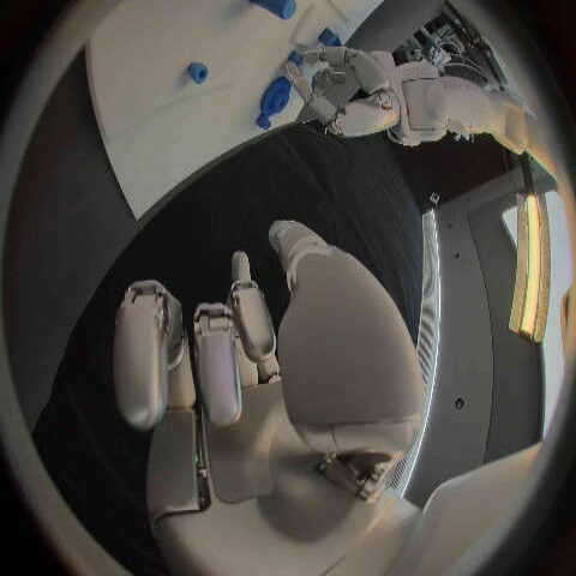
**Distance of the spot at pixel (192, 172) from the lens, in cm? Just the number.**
20.0

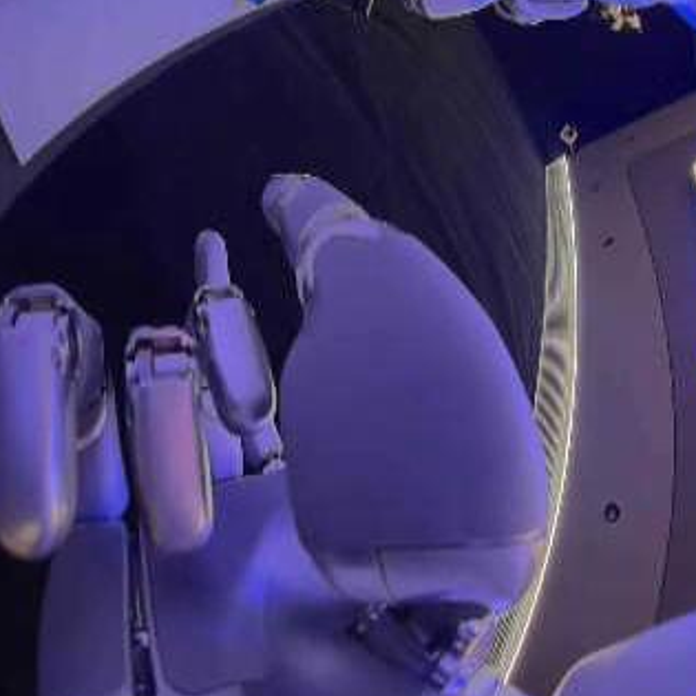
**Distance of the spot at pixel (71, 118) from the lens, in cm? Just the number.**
12.5

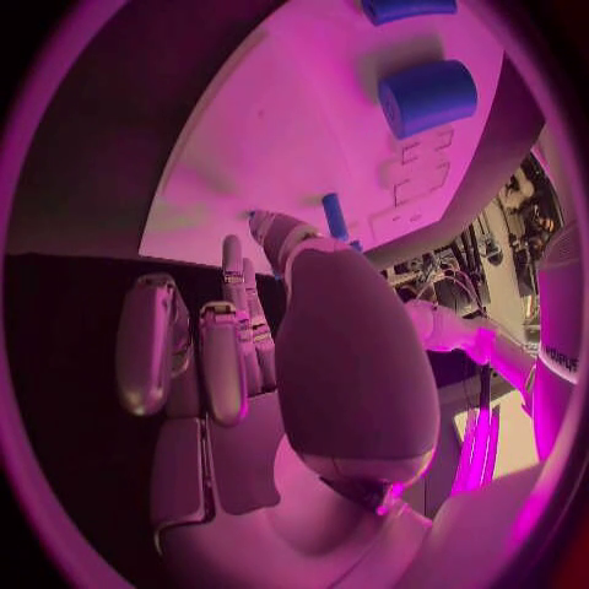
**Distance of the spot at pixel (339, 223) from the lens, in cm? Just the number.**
14.1

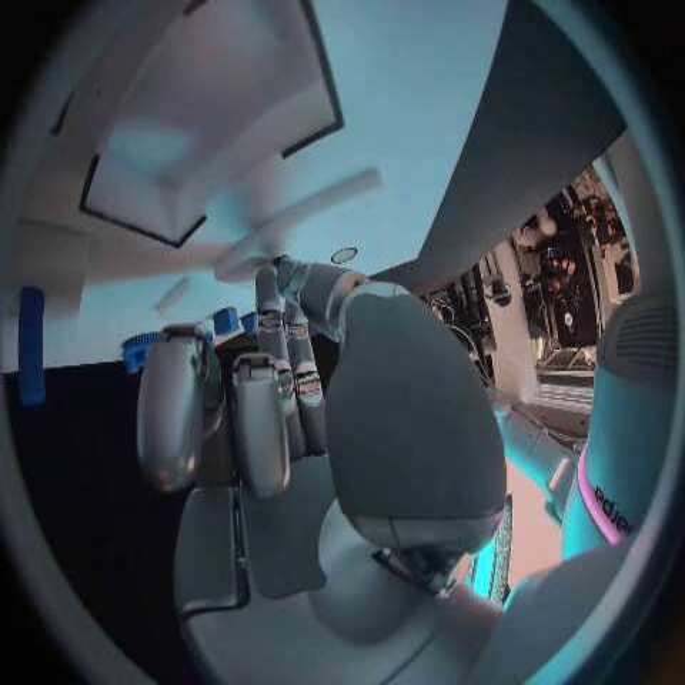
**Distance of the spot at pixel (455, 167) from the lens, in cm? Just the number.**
8.7

